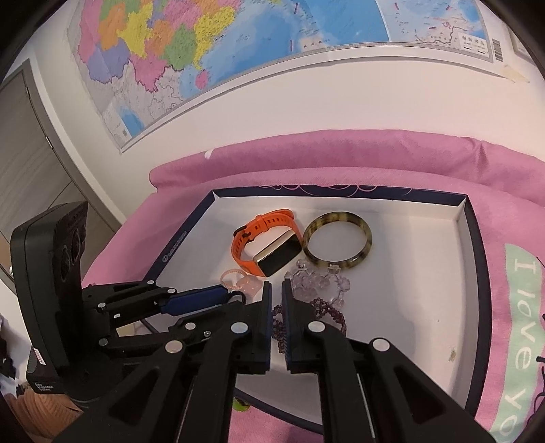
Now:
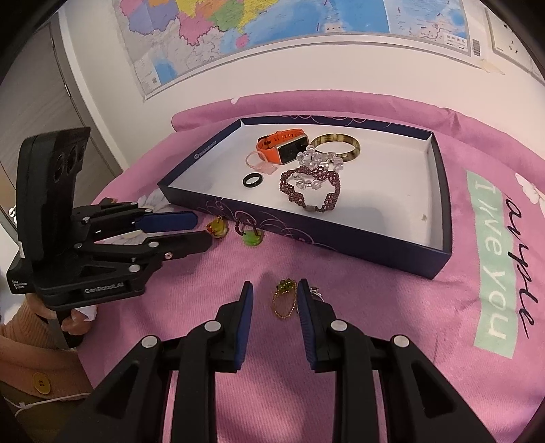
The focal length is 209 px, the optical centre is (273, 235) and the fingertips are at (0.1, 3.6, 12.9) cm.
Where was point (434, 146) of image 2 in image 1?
[469, 215]
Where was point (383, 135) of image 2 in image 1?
[401, 204]
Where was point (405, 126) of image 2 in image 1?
[430, 191]
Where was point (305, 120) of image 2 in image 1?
[292, 191]
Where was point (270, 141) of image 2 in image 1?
[250, 233]
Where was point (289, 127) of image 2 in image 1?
[273, 205]
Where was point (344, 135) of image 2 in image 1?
[348, 214]
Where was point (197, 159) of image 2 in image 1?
[167, 262]
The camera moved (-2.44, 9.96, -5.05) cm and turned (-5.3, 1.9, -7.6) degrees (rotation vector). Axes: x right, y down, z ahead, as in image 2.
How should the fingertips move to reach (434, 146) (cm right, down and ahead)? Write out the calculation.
In image 1: (469, 215)
Lens distortion: too large to triangulate
Depth ≈ 16.6 cm
Right of the camera ≈ 18.0 cm
Down from the camera ≈ -10.1 cm
From the fingertips = (right, down, depth) − fingertips = (18.0, -10.1, 16.6) − (0.1, 3.6, 12.9) = (17.9, -13.7, 3.7) cm
Is that point where the fingertips would close? no
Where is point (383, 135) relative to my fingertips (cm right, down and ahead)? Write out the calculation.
In image 1: (401, 204)
Lens distortion: too large to triangulate
Depth ≈ 21.3 cm
Right of the camera ≈ 13.8 cm
Down from the camera ≈ -12.6 cm
From the fingertips = (right, down, depth) − fingertips = (13.8, -12.6, 21.3) − (0.1, 3.6, 12.9) = (13.7, -16.2, 8.4) cm
Is that point where the fingertips would close? no
